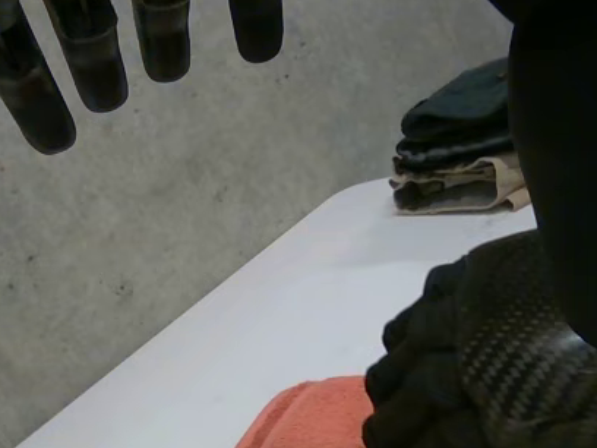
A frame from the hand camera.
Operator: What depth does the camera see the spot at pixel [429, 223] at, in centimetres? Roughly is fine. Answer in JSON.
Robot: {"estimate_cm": 65}
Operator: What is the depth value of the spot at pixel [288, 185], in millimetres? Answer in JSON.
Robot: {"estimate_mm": 938}
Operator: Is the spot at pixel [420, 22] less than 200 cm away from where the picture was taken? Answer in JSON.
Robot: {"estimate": true}
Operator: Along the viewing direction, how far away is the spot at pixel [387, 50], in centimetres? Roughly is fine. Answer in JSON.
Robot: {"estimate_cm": 115}
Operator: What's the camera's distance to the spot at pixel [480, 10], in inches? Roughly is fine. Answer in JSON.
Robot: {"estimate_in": 56}
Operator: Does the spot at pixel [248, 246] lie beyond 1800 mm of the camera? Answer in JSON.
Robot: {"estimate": false}
